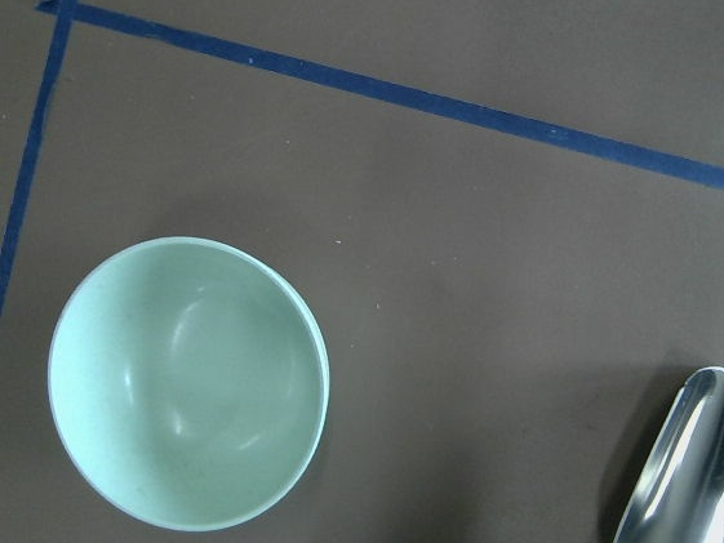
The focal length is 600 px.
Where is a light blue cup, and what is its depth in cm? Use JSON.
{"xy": [190, 372], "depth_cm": 32.3}
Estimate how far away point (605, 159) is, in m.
0.30
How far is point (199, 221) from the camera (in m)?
0.33
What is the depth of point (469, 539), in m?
0.32
